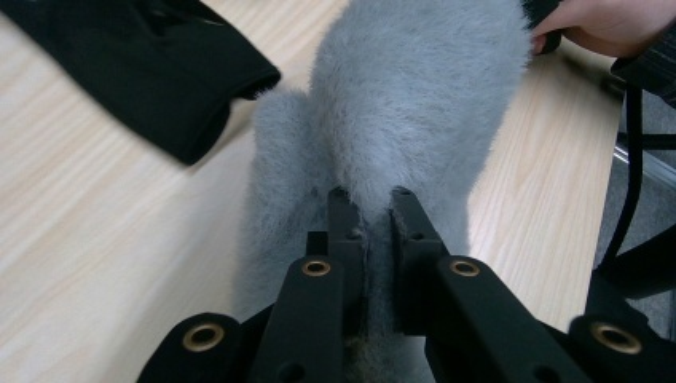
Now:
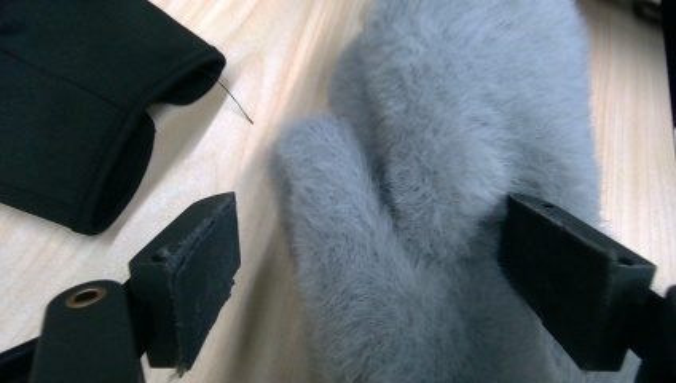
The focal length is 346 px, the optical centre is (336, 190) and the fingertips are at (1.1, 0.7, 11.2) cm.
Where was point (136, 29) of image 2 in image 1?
[232, 50]
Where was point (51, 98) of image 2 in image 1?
[183, 84]
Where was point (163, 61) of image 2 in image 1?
[245, 71]
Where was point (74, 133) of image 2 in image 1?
[189, 105]
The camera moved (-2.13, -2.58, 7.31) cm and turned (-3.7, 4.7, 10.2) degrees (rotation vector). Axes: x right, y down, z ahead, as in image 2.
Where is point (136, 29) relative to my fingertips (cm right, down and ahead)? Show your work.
In image 1: (232, 50)
Lens distortion: small
Without the rotation = (232, 50) rotated by (3.7, -4.7, -10.2) degrees = (170, 43)
Parallax in x = 170 − 136 = 34 px
Pixels from centre = 170 − 336 = -166 px
Depth = (focal length × move right − pixels from centre × move ahead) / parallax = (346 × (-2.13) − (-166) × 7.31) / 34 = (-736.98 − (-1213.46)) / 34 = 476.48 / 34 = 14.0 cm
Right of the camera = (x − centre x) × depth / focal length = (136 − 336) × 14.0 / 346 = -8.1 cm
Down from the camera = (y − centre y) × depth / focal length = (29 − 190) × 14.0 / 346 = -6.5 cm
Offset = (right, down, depth) − fingertips = (-8.1, -6.5, 14.0) − (1.1, 0.7, 11.2) = (-9.2, -7.2, 2.8) cm
If I closed now, would that point be between the fingertips? no
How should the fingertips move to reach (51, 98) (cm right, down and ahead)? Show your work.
In image 1: (183, 84)
Lens distortion: small
Without the rotation = (183, 84) rotated by (3.7, -4.7, -10.2) degrees = (124, 87)
Parallax in x = 124 − 51 = 73 px
Pixels from centre = 124 − 336 = -212 px
Depth = (focal length × move right − pixels from centre × move ahead) / parallax = (346 × (-2.13) − (-212) × 7.31) / 73 = (-736.98 − (-1549.72)) / 73 = 812.74 / 73 = 11.1 cm
Right of the camera = (x − centre x) × depth / focal length = (51 − 336) × 11.1 / 346 = -9.1 cm
Down from the camera = (y − centre y) × depth / focal length = (98 − 190) × 11.1 / 346 = -3.0 cm
Offset = (right, down, depth) − fingertips = (-9.1, -3.0, 11.1) − (1.1, 0.7, 11.2) = (-10.2, -3.7, -0.1) cm
If I closed now, would that point be between the fingertips? no
